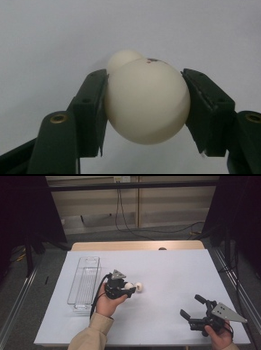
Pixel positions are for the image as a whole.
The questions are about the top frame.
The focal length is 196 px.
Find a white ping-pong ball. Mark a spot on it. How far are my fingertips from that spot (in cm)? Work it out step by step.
Where the fingertips would meet: at (142, 86), depth ~ 11.4 cm
White ping-pong ball: at (147, 100), depth ~ 7.0 cm
Forward = object depth - fingertip depth = 7.0 - 11.4 = -4.4 cm
Right of the fingertips ~ -0.2 cm
Down from the fingertips ~ 0.2 cm
Straight-line distance = sqrt(forward**2 + right**2 + down**2) = sqrt((-4.4)**2 + (-0.2)**2 + 0.2**2) = 4.4 cm
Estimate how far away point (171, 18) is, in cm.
26.6
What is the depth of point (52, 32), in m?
0.226
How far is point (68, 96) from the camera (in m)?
0.187
